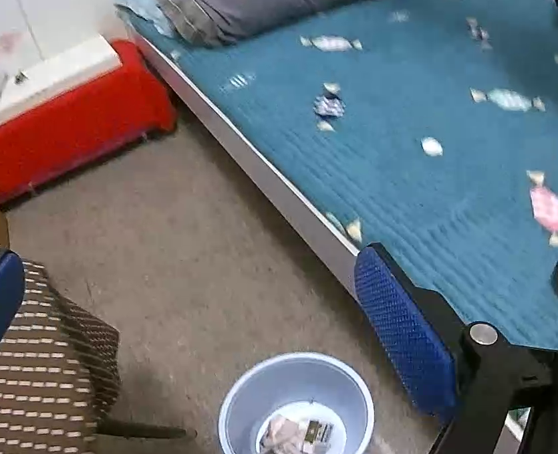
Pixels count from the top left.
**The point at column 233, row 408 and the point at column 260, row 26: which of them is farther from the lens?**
the point at column 260, row 26

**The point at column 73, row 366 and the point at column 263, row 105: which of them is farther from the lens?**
the point at column 263, row 105

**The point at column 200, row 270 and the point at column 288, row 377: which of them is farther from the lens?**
the point at column 200, row 270

